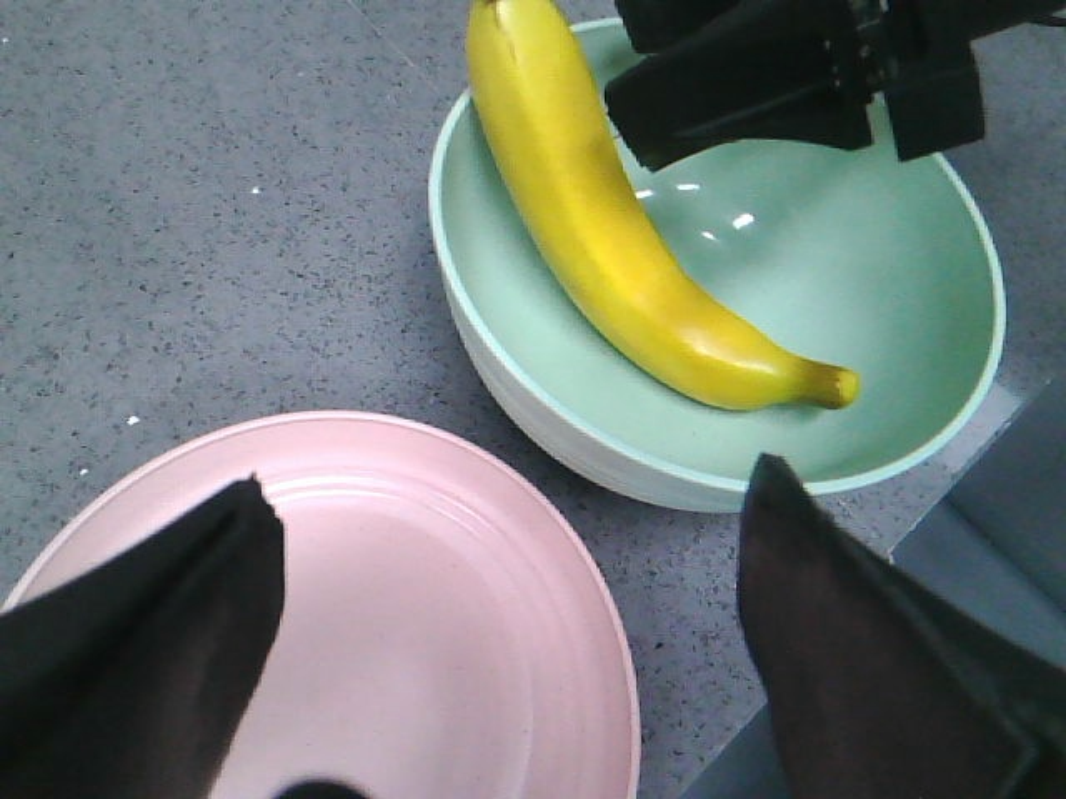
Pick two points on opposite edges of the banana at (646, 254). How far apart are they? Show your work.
Real size ≈ 16.9 cm
Endpoints: (466, 33), (768, 404)
Size in the image = √((768 − 466)² + (404 − 33)²) = 478 px
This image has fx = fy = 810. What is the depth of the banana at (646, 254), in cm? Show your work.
Distance = focal length × real size / size in the image = 810 × 16.9 / 478 = 28.6 cm
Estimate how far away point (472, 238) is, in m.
0.307
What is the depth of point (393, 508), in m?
0.296
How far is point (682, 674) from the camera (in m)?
0.293
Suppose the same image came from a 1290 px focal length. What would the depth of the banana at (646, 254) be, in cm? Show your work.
Distance = focal length × real size / size in the image = 1290 × 16.9 / 478 = 45.6 cm
